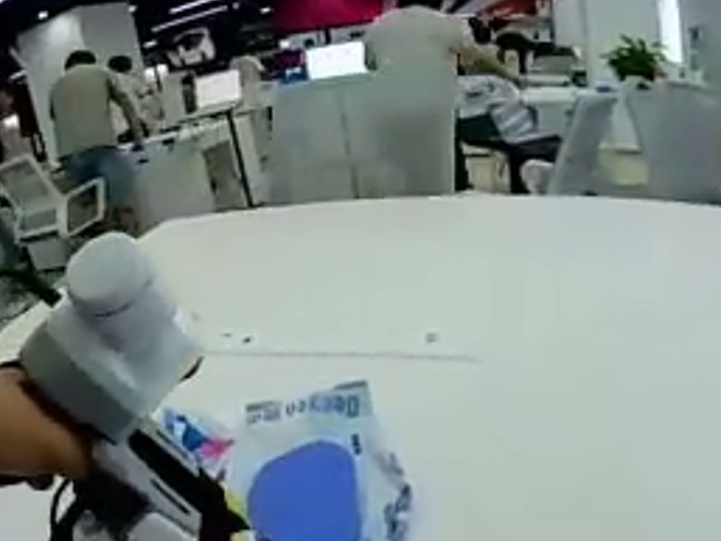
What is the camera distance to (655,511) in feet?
1.139

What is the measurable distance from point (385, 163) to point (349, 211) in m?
0.262

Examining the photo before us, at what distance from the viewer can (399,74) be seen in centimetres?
128.8

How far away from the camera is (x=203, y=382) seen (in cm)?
58.3

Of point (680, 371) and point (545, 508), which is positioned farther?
point (680, 371)

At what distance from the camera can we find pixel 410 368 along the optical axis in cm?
56.0

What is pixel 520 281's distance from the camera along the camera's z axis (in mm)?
729

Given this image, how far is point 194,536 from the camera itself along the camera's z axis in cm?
24.7

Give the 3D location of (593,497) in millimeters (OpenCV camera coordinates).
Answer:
(166, 147, 369)

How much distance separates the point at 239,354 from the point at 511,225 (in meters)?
0.525

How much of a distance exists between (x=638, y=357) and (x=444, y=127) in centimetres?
84.1

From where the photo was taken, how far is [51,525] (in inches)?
15.31

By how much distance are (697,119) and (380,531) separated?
86.92 inches

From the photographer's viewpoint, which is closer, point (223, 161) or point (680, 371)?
point (680, 371)

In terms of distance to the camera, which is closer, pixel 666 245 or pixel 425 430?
pixel 425 430

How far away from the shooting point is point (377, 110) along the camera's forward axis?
1.327m

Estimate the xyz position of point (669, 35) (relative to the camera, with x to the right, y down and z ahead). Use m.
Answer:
(3.011, -2.521, 5.005)

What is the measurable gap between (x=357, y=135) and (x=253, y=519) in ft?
3.629

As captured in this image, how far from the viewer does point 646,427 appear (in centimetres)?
43.3

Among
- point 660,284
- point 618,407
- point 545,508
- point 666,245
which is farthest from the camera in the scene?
point 666,245

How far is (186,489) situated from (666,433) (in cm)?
36.9

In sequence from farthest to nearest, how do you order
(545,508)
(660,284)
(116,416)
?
(660,284), (545,508), (116,416)

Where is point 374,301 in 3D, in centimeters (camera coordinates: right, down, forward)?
(1.7, 3.7, 71.7)
